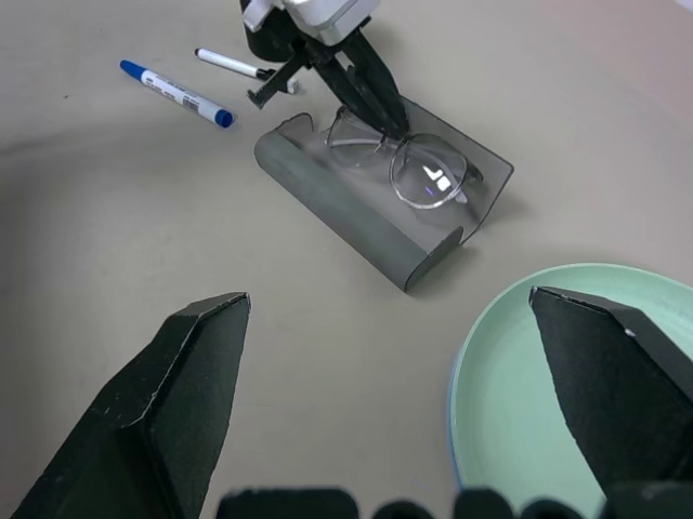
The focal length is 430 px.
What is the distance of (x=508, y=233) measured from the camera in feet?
0.90

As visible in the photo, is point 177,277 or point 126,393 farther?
point 177,277

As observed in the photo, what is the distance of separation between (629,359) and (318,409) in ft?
0.53

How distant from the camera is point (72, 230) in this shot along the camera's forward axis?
10.35 inches

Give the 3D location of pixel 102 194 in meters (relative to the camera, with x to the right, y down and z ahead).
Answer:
(-0.157, -0.044, 0.280)

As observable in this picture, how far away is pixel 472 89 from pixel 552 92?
7.0cm

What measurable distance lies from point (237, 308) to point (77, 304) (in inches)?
7.24

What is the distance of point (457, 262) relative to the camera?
10.28 inches

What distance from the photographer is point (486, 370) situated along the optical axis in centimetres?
21.4

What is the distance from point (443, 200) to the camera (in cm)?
28.0

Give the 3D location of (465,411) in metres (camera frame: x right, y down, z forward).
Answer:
(0.058, 0.070, 0.195)

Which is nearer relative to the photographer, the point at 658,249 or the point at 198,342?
the point at 198,342

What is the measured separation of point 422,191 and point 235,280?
0.442 ft

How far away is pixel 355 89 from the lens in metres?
0.28

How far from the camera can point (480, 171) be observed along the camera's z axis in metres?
0.27

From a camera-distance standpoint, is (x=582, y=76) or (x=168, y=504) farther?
(x=582, y=76)

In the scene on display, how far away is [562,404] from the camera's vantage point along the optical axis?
90mm
